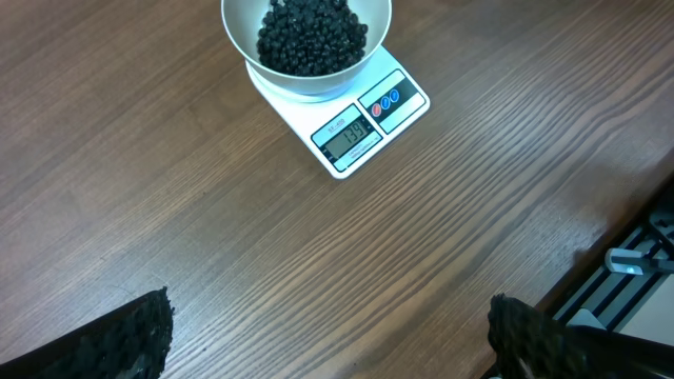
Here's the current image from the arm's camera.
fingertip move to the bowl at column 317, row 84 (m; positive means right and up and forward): [-0.021, +0.018, +0.276]
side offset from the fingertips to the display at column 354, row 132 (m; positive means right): +0.018
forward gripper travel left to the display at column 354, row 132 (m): 0.314
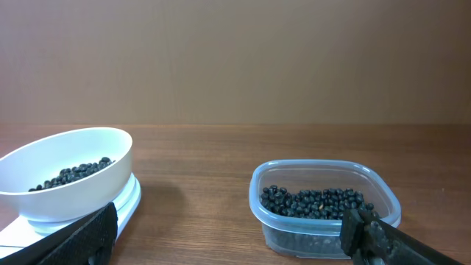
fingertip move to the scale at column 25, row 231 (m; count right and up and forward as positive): [-0.266, -0.169, +0.148]
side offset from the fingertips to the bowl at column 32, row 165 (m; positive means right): -0.294
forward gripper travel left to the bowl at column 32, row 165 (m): 0.219
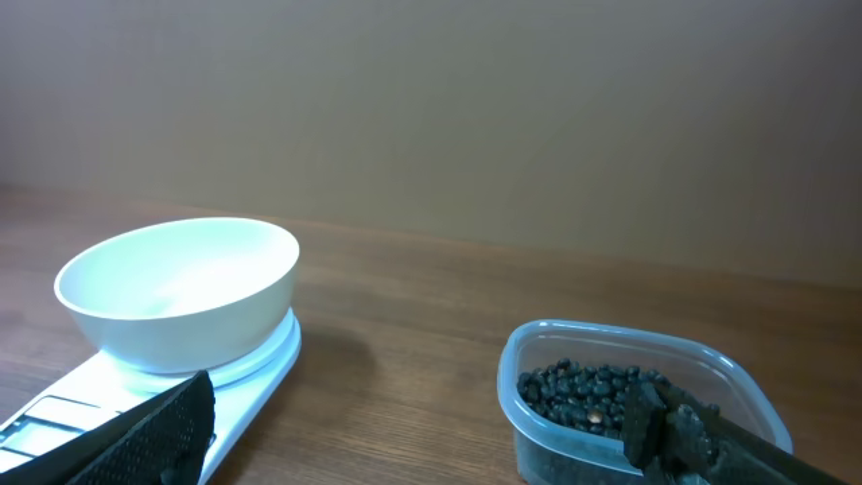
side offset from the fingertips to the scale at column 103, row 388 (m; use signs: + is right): -0.238
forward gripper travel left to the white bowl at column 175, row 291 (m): 0.265
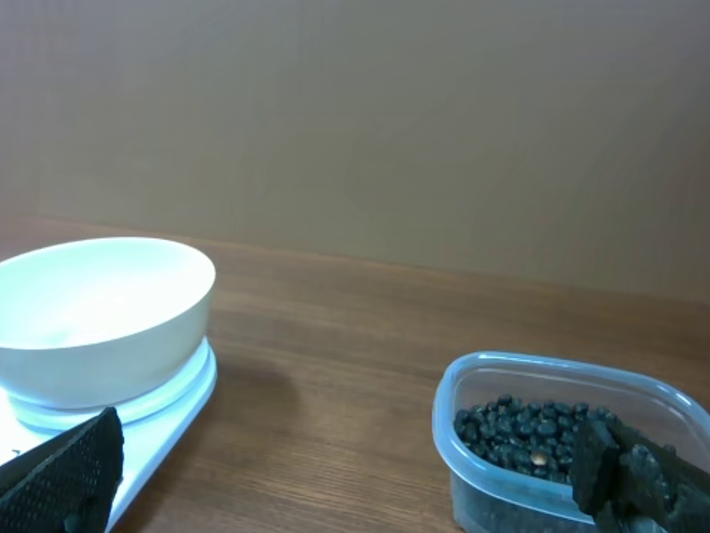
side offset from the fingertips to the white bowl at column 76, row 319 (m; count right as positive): -0.231
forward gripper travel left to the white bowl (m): 0.264
